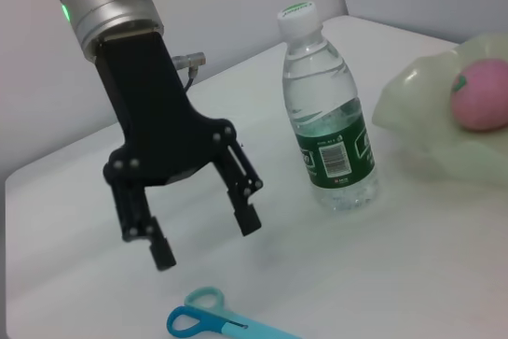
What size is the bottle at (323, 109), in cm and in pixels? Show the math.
Actual span ≈ 17.8 cm
Opposite edges: (296, 5), (350, 208)
Apparent span = sqrt((350 - 296)^2 + (208 - 5)^2) = 210 px
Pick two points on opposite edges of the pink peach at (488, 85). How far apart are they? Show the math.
Actual span ≈ 6.5 cm
Opposite edges: (488, 59), (488, 131)
Apparent span = 131 - 59 = 72 px
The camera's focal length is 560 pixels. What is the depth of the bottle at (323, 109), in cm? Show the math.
Distance from the camera = focal length * actual span / apparent span = 560 * 17.8 / 210 = 47.5 cm
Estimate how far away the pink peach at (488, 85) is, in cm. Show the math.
Distance from the camera = focal length * actual span / apparent span = 560 * 6.5 / 72 = 50.6 cm
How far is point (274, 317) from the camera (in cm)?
42.8
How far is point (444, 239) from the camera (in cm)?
43.6
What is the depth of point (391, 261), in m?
0.436
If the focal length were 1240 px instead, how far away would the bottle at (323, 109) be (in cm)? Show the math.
Distance from the camera = focal length * actual span / apparent span = 1240 * 17.8 / 210 = 105.1 cm
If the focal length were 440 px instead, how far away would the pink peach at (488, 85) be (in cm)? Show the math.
Distance from the camera = focal length * actual span / apparent span = 440 * 6.5 / 72 = 39.7 cm
